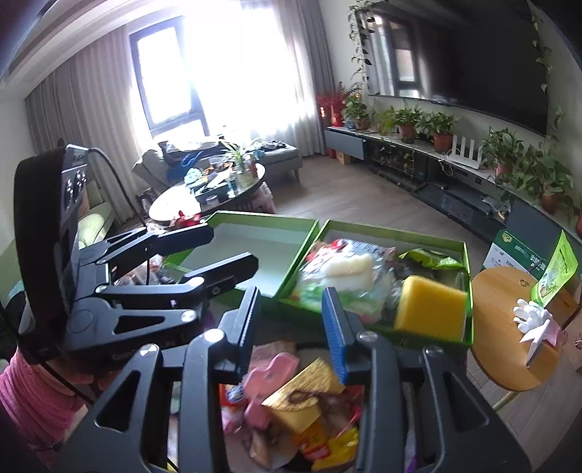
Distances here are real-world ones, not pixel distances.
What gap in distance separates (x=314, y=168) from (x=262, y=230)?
2002mm

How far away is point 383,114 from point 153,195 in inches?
92.23

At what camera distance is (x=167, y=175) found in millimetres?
1523

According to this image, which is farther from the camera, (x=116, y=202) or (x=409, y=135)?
(x=116, y=202)

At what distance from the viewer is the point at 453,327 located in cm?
20.4

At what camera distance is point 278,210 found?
173.0 centimetres

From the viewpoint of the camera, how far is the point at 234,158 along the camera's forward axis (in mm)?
1042

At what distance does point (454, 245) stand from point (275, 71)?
2648mm

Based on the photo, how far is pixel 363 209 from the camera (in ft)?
5.071

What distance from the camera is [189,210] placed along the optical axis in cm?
102.0

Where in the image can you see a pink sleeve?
(32, 397)

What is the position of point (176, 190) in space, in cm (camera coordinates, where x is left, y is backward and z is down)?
(79.1, -136.5, -32.2)

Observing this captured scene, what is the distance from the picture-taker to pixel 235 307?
0.366 metres

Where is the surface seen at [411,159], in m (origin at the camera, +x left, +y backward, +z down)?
(-0.863, -1.386, -0.562)

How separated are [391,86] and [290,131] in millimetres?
1356

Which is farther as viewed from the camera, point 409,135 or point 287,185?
point 287,185

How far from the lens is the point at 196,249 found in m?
0.488

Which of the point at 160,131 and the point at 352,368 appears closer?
the point at 352,368
